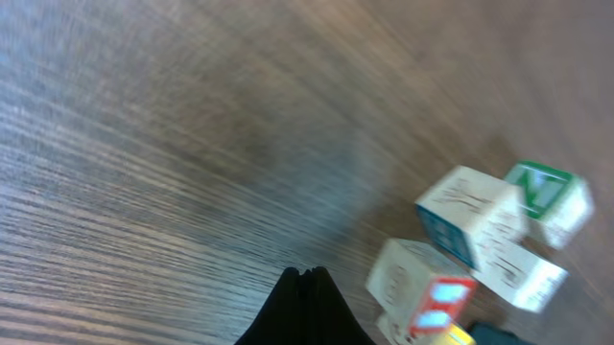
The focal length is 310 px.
Looking through the camera, the surface at (339,20) is about 10.2 centimetres away.
The scene depth at the surface at (193,145) is 9.7 centimetres.
The surface at (318,93) sits 10.8 centimetres from the camera.
From the lens, the surface at (303,17) is about 9.7 centimetres away.
The picture puts the surface at (30,252) at a depth of 8.9 centimetres.
Straight-line distance, the surface at (318,93) to the surface at (435,126): 5.9 centimetres.
The vector from the surface at (393,246) to the surface at (303,17) has a length of 10.6 centimetres.
Relative to the camera, the surface at (393,246) sits at a depth of 14.7 centimetres.
